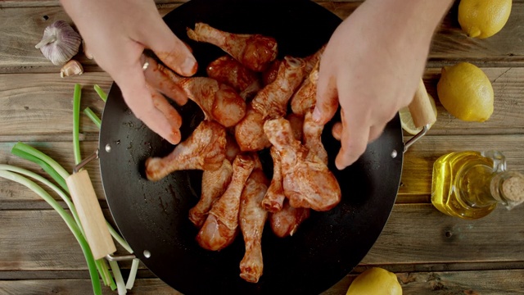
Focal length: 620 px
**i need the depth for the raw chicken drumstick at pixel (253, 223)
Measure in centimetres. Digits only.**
66.9

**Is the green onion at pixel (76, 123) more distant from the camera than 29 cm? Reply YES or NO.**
YES

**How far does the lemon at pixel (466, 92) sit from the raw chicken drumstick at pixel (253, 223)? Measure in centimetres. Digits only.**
28.2

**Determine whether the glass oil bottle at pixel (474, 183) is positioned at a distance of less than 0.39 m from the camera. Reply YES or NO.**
NO

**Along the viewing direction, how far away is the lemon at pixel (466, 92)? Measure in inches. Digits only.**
27.7

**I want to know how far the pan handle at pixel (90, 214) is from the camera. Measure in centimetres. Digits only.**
65.8

